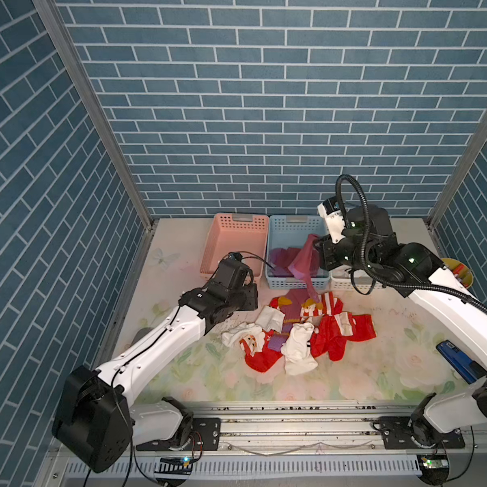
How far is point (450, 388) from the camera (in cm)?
83.0
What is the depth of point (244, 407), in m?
0.83
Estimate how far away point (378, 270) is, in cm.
50.9
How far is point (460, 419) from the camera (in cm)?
56.2
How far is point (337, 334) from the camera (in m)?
0.90
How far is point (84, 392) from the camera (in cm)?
43.0
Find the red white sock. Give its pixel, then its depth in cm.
(332, 333), 89.4 cm
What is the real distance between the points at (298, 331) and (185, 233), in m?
0.63
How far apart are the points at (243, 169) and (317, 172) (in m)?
0.27
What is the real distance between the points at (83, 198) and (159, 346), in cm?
61.3
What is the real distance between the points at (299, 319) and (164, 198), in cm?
71.4
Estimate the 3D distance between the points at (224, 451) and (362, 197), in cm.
68.9
